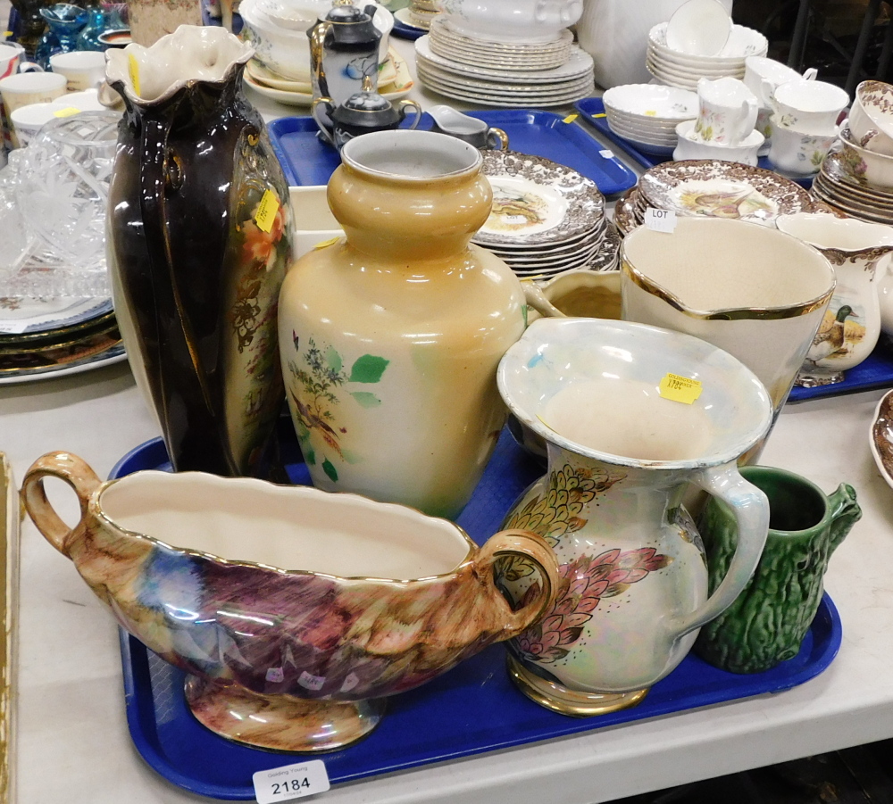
Need the bigger of the blue tray with lot label seen at column 438, row 703 and the dark brown glazed vase seen at column 200, row 247. -> The blue tray with lot label.
Compare the depth of the blue plastic tray seen at column 513, row 122 and the tan ceramic vase seen at column 400, row 326; which is closer to the camera? -> The tan ceramic vase.
How far is the dark brown glazed vase seen at column 200, row 247 located from the bark textured green jug seen at column 776, row 573? -> 41.7 cm.
what length is the bark textured green jug seen at column 776, row 573 -> 13.2 cm.
How far is it from the tan ceramic vase seen at column 400, row 326 over to the blue tray with lot label seen at column 438, row 703? -> 24.5 cm.
Can the hand, opened 20 cm, get around the tan ceramic vase seen at column 400, row 326? (Y/N) -> Y.
Estimate the distance from the camera to the blue tray with lot label seen at column 438, row 703. -> 88.8 cm.
